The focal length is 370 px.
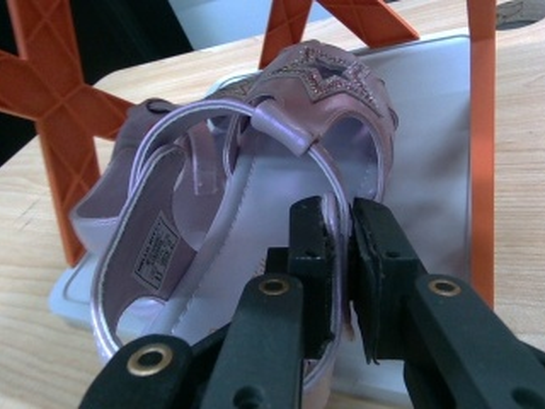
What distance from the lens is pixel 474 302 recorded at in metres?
0.063

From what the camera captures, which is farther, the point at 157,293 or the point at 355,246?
the point at 157,293

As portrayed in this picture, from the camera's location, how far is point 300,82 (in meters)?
0.123

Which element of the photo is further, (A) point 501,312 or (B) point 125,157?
(B) point 125,157

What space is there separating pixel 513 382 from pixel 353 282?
46 millimetres

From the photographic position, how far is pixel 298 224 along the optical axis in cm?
9.1

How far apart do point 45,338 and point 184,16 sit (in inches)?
58.47

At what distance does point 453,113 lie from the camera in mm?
205

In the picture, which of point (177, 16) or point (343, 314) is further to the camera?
point (177, 16)

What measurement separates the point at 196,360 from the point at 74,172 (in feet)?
0.705

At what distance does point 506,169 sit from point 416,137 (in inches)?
1.98

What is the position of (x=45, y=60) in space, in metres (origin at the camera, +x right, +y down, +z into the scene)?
(-0.132, -0.084, 0.227)

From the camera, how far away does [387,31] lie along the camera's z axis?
28.0 centimetres

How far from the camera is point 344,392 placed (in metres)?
0.136

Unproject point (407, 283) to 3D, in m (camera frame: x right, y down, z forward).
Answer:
(0.028, 0.016, 0.074)

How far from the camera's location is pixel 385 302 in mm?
74

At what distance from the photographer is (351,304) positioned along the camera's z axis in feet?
0.304

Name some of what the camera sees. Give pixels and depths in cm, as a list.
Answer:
- lilac sandal (285,128): 9.7 cm
